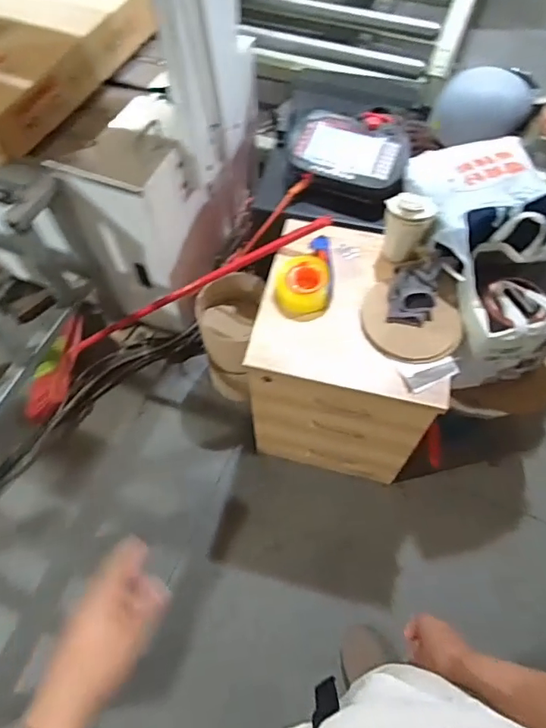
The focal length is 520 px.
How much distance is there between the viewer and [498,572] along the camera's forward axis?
1484 millimetres

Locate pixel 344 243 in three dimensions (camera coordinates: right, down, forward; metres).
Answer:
(0.159, -0.285, 1.159)

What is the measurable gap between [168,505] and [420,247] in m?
1.029

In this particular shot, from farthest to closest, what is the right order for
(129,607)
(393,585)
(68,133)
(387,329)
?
(393,585) > (68,133) > (387,329) > (129,607)

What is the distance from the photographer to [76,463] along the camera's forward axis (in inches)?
61.60

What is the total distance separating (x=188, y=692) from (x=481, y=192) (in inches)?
51.43

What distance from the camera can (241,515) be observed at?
1451mm

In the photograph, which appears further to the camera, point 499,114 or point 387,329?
point 499,114

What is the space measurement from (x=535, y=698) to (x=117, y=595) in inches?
14.93

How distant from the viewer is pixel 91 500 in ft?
5.140

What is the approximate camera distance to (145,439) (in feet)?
5.270

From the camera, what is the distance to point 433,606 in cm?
144.8

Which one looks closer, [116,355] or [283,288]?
[283,288]

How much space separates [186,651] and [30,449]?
0.693 metres

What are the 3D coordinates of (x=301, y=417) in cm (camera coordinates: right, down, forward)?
(6.2, 11.2, 125.1)

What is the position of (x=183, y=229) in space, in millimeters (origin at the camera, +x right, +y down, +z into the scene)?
(-244, -373, 1355)

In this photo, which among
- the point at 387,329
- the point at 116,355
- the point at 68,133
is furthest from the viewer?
the point at 116,355

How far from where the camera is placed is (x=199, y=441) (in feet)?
5.191

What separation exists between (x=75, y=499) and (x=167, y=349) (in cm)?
50.8

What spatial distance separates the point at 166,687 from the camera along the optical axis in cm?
132.5

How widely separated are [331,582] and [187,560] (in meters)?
0.381

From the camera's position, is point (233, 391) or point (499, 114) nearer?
point (499, 114)

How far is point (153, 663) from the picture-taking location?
1334mm
